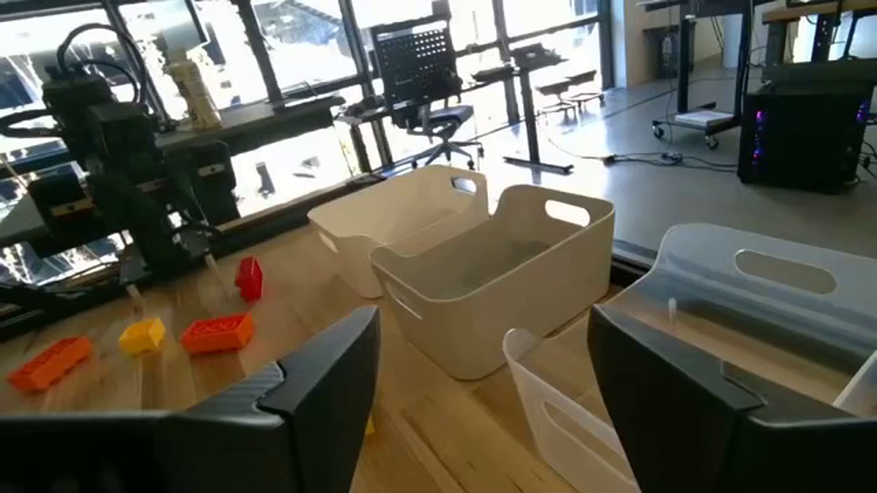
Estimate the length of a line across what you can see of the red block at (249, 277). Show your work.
True size ~ 5.6 cm
Endpoints: (249, 256), (249, 301)
Size in pixels = 301 - 256 = 45 px
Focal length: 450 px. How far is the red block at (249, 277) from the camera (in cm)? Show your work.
Depth = focal length * true size / size in pixels = 450 * 5.6 / 45 = 56.0 cm
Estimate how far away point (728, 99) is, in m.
3.46
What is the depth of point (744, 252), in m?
0.31
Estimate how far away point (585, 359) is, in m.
0.34
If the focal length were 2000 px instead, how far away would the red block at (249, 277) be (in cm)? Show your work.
Depth = focal length * true size / size in pixels = 2000 * 5.6 / 45 = 248.9 cm
